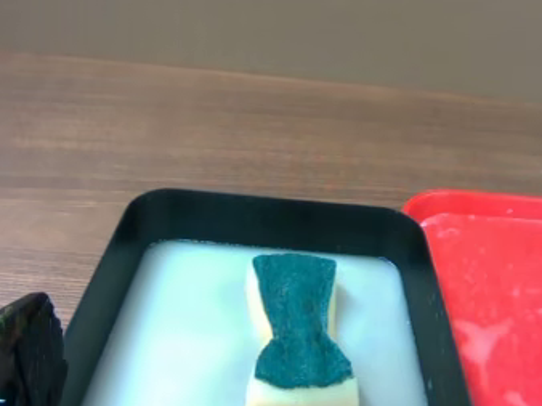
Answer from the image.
- Vertical TCP aim correction toward the sponge (wrist cam): down
- lateral gap from the jaws to the sponge: left: 0.7 cm
- gap fingertips the red tray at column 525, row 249: 33.0 cm
- gripper advance needed to reach the sponge: 9.3 cm
